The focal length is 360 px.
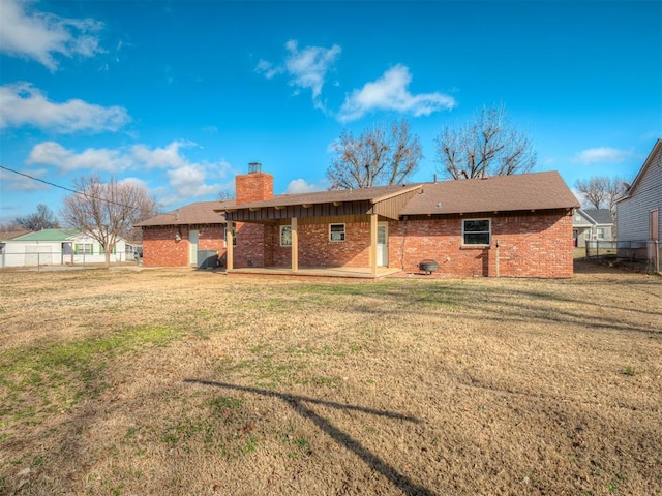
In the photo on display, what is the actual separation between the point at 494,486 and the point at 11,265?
44.5 metres

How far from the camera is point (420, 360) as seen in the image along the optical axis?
14.5ft

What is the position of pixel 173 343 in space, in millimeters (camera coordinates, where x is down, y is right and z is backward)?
(1385, -2283, -5262)

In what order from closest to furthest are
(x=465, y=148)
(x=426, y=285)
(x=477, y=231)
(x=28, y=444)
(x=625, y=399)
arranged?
(x=28, y=444) < (x=625, y=399) < (x=426, y=285) < (x=477, y=231) < (x=465, y=148)

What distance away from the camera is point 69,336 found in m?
5.73

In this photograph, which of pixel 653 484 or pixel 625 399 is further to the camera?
pixel 625 399

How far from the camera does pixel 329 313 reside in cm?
718

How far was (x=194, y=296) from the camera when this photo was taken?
9.87 m

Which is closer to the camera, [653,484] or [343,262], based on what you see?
[653,484]

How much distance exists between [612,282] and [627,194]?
10421mm

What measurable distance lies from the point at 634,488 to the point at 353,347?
3124mm

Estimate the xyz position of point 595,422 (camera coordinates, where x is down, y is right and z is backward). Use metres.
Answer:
(1.41, 2.14, -2.94)

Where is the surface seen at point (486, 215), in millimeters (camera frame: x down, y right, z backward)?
(-1279, 6109, -14266)

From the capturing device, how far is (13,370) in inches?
170

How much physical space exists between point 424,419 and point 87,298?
393 inches

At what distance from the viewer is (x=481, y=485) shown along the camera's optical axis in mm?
2250

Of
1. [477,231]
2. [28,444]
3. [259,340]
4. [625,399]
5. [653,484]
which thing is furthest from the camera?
[477,231]

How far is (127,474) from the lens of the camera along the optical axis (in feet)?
7.91

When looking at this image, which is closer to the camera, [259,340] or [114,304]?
[259,340]

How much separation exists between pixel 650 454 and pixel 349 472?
2.10 meters

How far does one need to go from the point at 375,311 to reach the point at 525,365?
3437 mm

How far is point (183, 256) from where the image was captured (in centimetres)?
2266

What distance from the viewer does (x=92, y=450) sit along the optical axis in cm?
269
